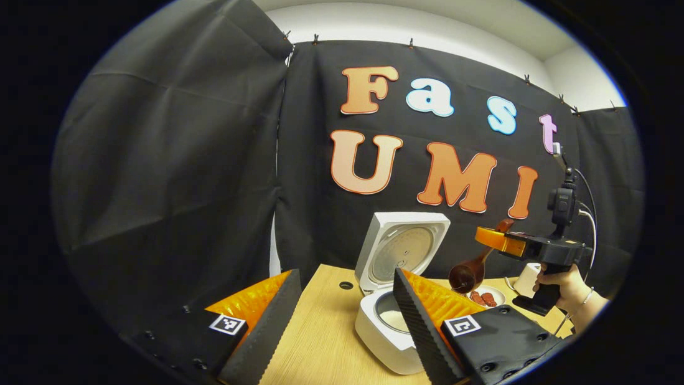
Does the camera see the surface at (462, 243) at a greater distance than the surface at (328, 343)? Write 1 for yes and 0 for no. 1
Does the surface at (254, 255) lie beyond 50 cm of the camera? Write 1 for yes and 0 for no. 1
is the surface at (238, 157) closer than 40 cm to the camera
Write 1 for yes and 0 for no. 0
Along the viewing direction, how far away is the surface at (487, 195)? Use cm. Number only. 75.3
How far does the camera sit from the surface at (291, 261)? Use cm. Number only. 104.9
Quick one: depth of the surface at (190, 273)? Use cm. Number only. 46.4
